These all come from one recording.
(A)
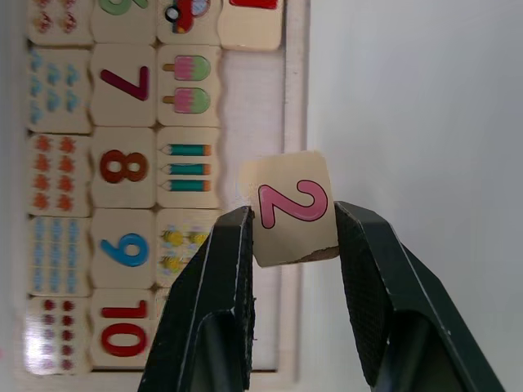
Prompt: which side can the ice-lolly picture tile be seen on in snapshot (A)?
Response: Left.

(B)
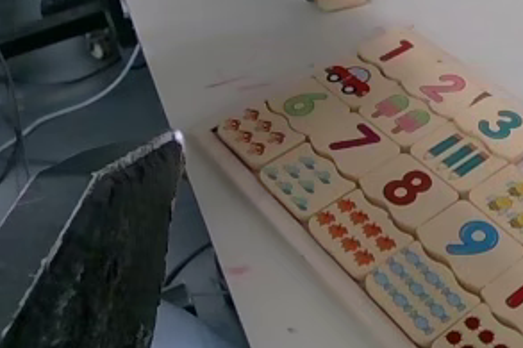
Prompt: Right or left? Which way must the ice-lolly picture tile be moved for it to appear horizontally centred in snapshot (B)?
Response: Left.

